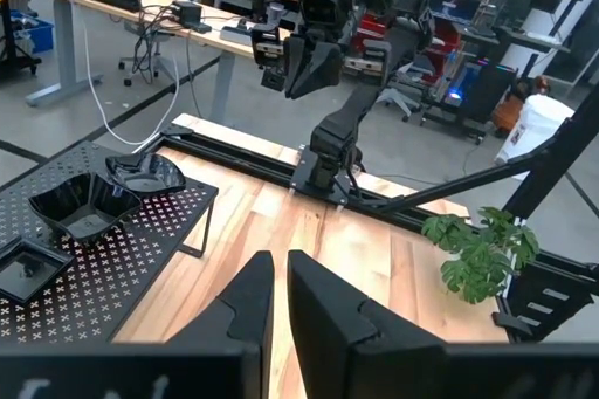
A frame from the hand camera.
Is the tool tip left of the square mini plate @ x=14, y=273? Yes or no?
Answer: no
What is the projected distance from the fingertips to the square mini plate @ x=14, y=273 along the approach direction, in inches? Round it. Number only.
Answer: 8
